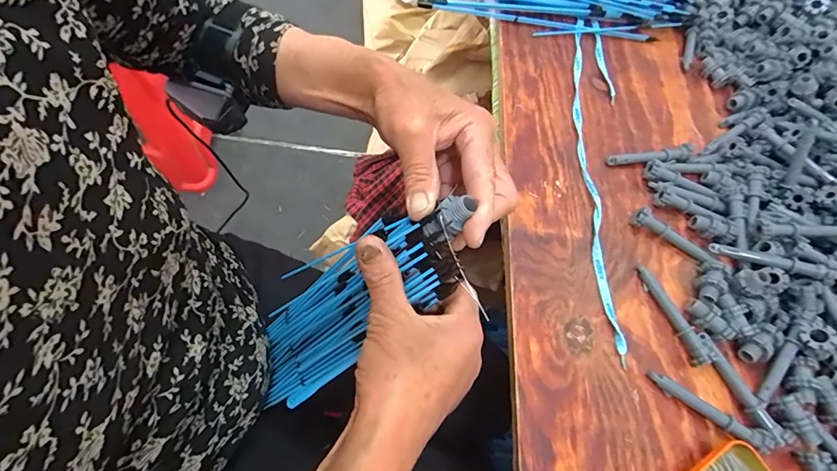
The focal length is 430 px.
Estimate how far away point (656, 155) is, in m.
0.448
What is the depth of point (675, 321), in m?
0.369
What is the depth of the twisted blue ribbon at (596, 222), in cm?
44.0
